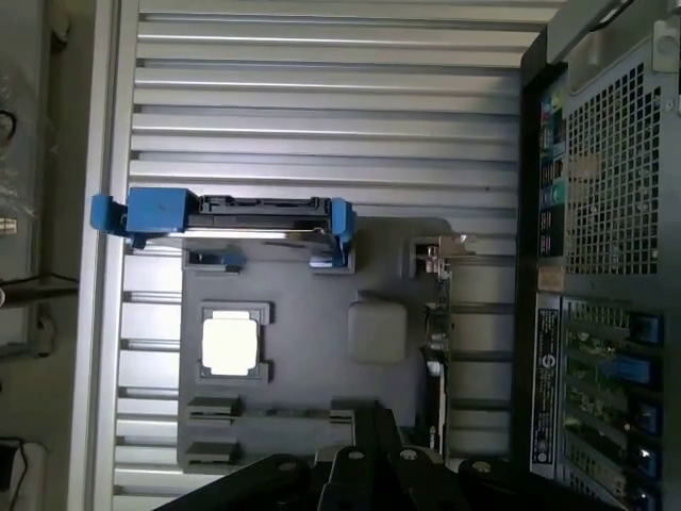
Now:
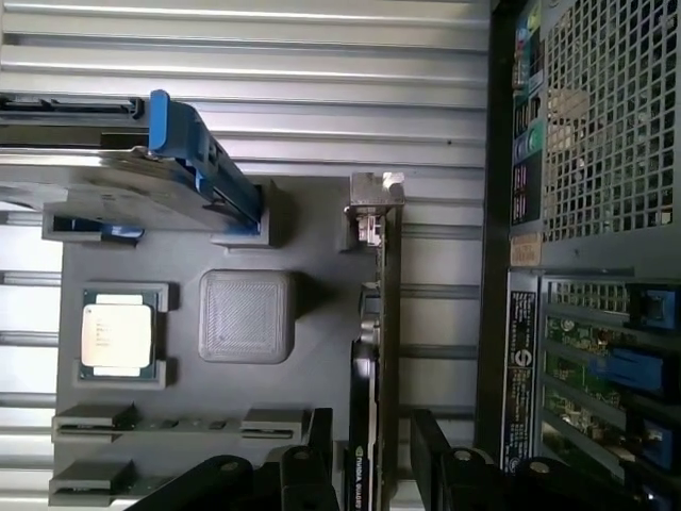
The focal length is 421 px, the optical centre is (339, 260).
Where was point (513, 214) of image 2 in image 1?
[540, 248]
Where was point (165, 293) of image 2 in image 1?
[267, 310]
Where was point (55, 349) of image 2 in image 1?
[177, 354]
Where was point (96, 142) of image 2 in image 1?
[291, 225]
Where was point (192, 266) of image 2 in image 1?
[286, 289]
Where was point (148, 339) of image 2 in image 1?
[254, 346]
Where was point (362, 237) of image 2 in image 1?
[429, 270]
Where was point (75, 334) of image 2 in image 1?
[196, 342]
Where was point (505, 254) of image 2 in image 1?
[534, 280]
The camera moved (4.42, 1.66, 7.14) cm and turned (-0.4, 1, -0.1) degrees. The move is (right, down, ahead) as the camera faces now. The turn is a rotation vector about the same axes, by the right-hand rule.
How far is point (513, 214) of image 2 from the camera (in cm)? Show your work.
Same point in image 1: (540, 248)
Lens distortion: small
Corrected for the turn = (540, 248) rotated by (0.4, -1, 0.1) degrees = (531, 246)
Shift in y = 246 - 214 = 32 px
Pixels from centre = 246 - 260 = -14 px
Depth = (focal length * move down - pixels from centre * move ahead) / shift = (421 * 1.66 - (-14) * 7.14) / 32 = (698.86 - (-99.96)) / 32 = 798.82 / 32 = 25.0 cm
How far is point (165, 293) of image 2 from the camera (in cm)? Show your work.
Same point in image 1: (267, 310)
Lens distortion: small
Corrected for the turn = (267, 310) rotated by (0.4, -1, 0.1) degrees = (259, 307)
Shift in x = 259 - 165 = 94 px
Pixels from centre = 259 - 339 = -80 px
Depth = (focal length * move right - pixels from centre * move ahead) / shift = (421 * 4.42 - (-80) * 7.14) / 94 = (1860.82 - (-571.2)) / 94 = 2432.02 / 94 = 25.9 cm
